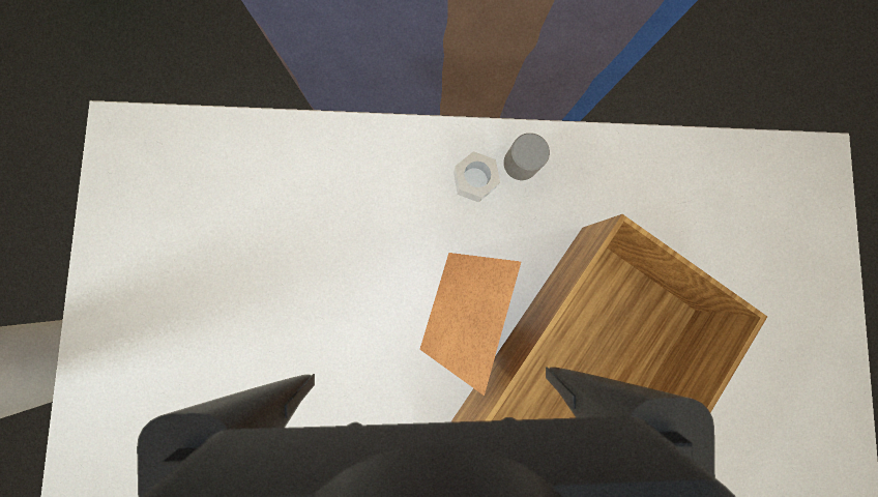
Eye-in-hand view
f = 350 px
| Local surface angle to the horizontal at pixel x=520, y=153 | 1° |
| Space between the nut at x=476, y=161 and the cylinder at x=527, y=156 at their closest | 12 mm |
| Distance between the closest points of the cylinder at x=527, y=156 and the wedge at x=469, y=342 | 88 mm |
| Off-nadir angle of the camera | 6° |
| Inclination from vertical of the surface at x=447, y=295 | 27° |
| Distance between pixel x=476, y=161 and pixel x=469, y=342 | 164 mm |
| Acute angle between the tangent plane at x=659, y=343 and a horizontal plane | 0° |
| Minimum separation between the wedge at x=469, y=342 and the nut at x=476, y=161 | 55 mm |
